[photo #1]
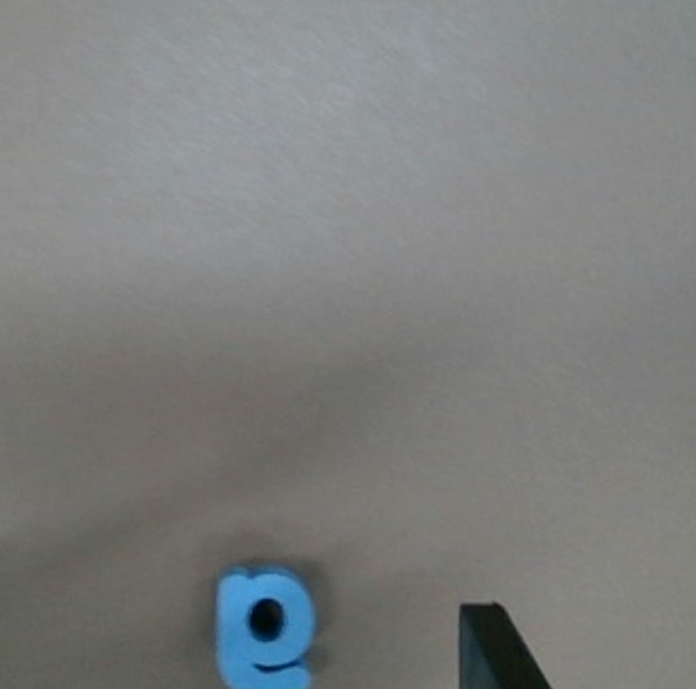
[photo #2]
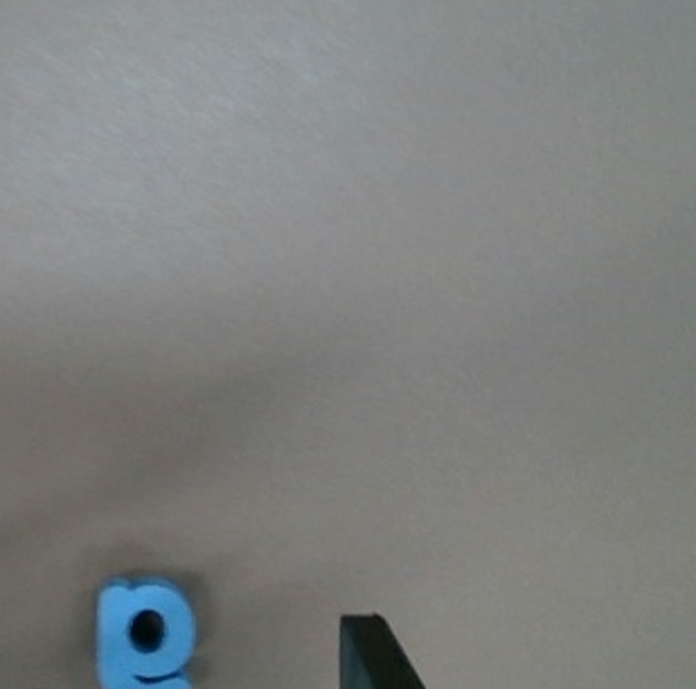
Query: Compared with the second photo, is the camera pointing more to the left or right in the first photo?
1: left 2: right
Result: 1
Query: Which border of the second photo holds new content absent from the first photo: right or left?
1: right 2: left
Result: 1
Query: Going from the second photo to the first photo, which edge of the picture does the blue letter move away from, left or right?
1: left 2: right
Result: 1
